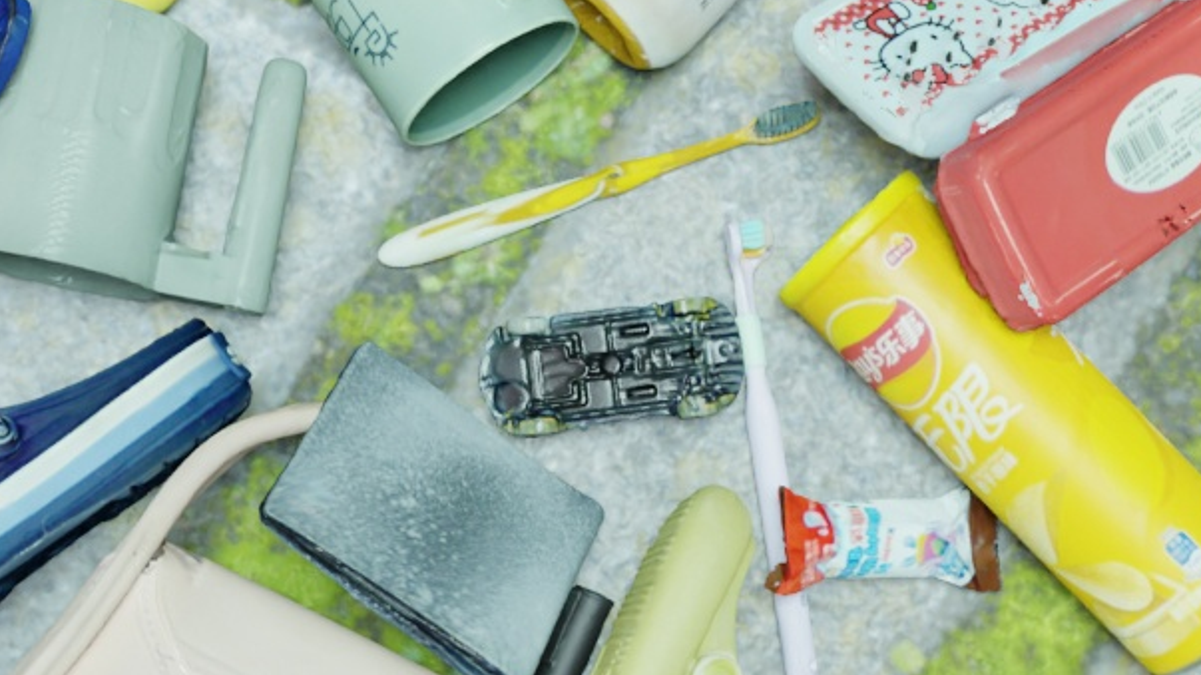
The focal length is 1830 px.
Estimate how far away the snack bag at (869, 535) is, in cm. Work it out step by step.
Edges: (767, 578), (1001, 578)
True size ≈ 9.2 cm
Apparent size = 1001 − 767 = 234 px
Distance = focal length × true size / apparent size = 1830 × 9.2 / 234 = 71.9 cm
